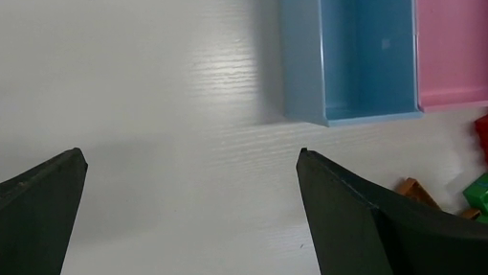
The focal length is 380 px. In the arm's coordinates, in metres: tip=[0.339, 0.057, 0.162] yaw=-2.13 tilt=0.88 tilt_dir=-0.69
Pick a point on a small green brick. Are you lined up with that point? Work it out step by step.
Small green brick: at (486, 194)
Spot straight below the gripper: (167, 136)
Gap right in the picture: about 0.294 m
Gap up in the picture: about -0.059 m
Picture right, in the arm's axes = (cos(yaw), sin(yaw)) = (cos(-2.13), sin(-2.13)) = (-0.531, -0.848)
Picture up, in the arm's axes = (-sin(yaw), cos(yaw)) = (0.848, -0.531)
Move = gap right * picture right + gap up * picture up = 0.294 * (-0.531, -0.848) + (-0.059) * (0.848, -0.531) = (-0.206, -0.218) m
Goal = tip + move = (0.339, 0.057) + (-0.206, -0.218) = (0.133, -0.161) m
Distance to move = sqrt((-0.206)^2 + (-0.218)^2) = 0.300 m
Lined up (within 0.02 m)? 0.300 >= 0.02, so no
